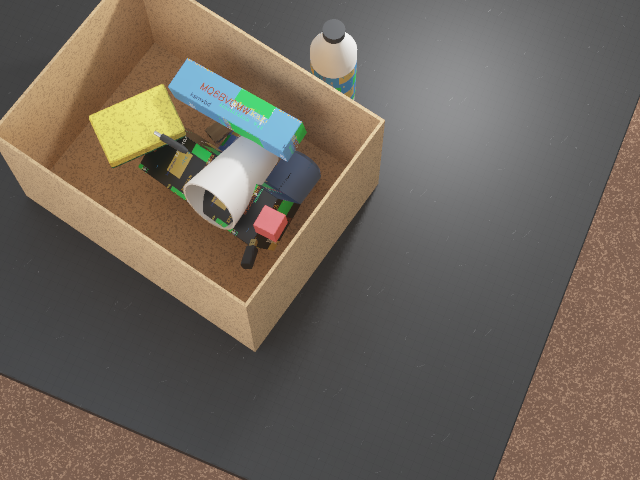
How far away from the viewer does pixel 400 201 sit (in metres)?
1.86

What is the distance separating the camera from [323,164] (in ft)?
6.16

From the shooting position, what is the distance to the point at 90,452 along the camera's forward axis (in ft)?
8.53

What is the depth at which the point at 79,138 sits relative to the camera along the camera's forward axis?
1890 mm

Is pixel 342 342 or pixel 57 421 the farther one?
pixel 57 421

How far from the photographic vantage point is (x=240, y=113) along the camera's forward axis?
170.0 cm

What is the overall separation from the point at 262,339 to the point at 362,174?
0.26 meters

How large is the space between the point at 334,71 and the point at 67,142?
0.40 metres

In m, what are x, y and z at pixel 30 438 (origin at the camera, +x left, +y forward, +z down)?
(0.575, 2.609, 0.394)

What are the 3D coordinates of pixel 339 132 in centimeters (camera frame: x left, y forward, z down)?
(-2.6, 178.3, -14.6)

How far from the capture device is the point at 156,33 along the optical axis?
190.1 cm

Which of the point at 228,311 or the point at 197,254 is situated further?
the point at 197,254

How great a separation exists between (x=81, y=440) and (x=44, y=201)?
36.01 inches

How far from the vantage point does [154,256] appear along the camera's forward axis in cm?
166.5

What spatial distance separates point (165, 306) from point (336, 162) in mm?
318

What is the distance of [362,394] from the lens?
1.77 metres
